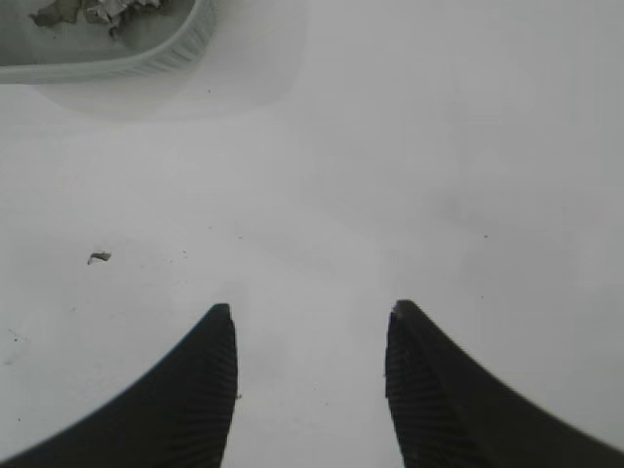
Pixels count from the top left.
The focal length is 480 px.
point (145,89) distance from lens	0.278 m
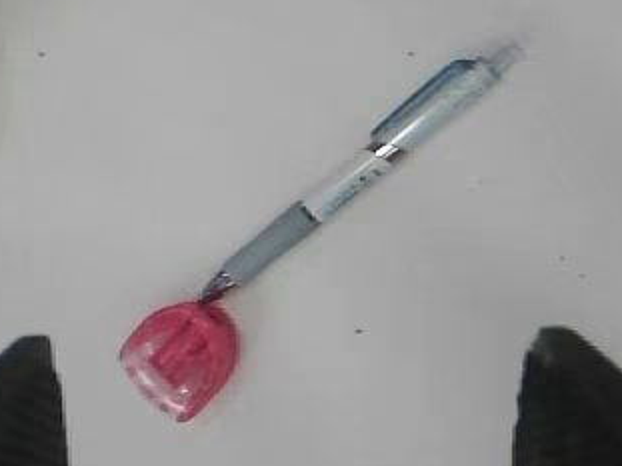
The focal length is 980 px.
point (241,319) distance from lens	0.378 m
